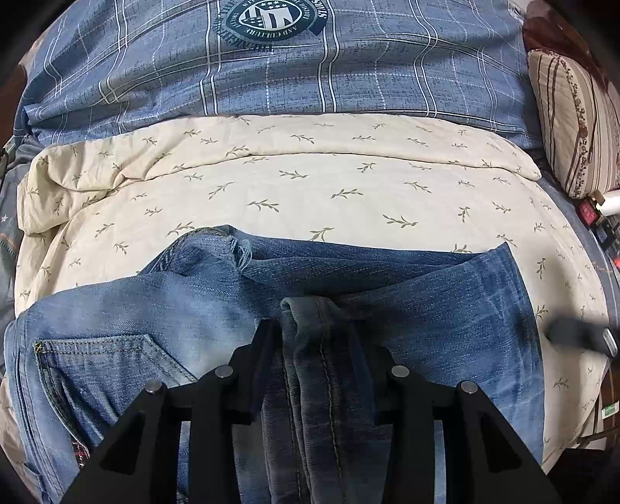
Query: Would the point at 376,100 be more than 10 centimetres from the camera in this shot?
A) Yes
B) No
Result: A)
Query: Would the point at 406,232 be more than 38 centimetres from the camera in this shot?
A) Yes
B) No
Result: B)
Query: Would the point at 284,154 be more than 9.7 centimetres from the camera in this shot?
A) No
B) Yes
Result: B)
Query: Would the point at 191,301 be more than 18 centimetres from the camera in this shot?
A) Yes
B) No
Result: B)
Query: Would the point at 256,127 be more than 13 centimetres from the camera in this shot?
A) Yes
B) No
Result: A)
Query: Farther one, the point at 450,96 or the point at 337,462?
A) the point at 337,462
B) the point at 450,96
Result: B)
